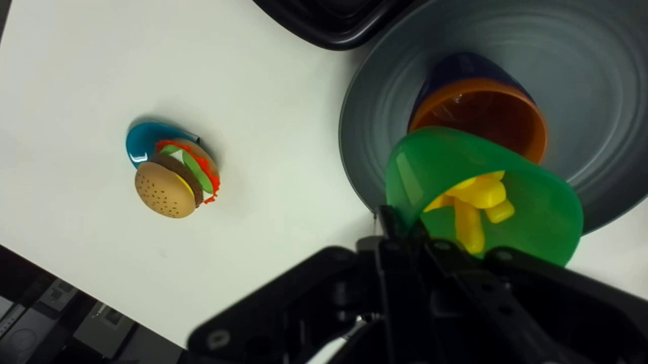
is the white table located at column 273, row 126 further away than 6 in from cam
yes

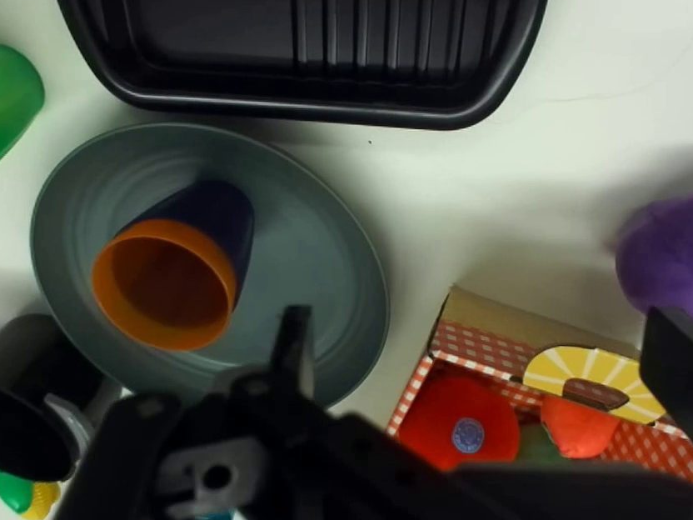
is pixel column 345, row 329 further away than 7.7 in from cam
yes

